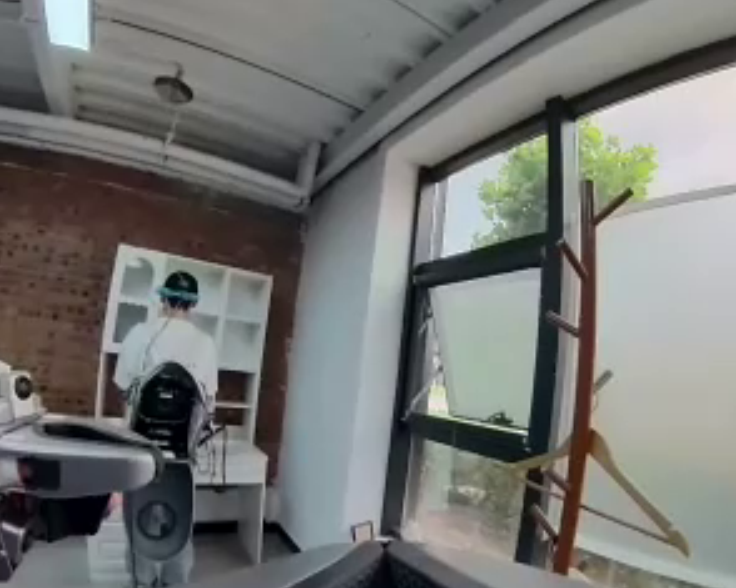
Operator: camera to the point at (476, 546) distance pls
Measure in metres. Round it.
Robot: Approximately 1.5 metres
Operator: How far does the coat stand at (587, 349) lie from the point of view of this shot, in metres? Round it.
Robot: Approximately 0.6 metres
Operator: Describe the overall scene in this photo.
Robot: A person in a white top, seen from behind, stands facing a white shelving unit against a brick wall, with dark equipment at their back. To the right, a wooden coat stand with a hanger stands in front of a large dark-framed window, with a leafy tree outside. Grey and black machinery is visible in the lower left.
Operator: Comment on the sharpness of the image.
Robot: The image is somewhat soft, with little fine detail.
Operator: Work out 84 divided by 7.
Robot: 12
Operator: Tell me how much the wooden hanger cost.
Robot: Can't tell from the photo.
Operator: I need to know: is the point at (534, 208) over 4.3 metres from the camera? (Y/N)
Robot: N
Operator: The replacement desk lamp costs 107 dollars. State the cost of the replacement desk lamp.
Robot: The replacement desk lamp costs 107 dollars.
